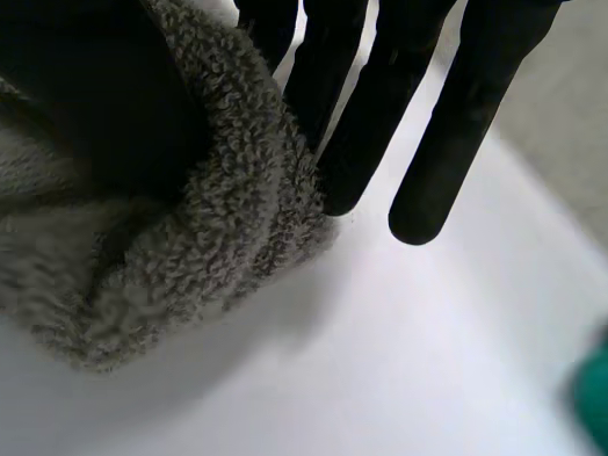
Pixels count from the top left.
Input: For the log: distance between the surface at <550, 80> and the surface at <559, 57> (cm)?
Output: About 2.6 cm, straight-line.
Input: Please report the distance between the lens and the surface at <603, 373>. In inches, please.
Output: Estimated at 10.5 in.
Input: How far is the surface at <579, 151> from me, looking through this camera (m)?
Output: Somewhere near 0.558 m.
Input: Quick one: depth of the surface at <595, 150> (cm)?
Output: I'd estimate 55.0 cm.
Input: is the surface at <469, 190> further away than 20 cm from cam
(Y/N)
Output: Y.
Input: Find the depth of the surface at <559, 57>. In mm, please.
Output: It's 543 mm away.
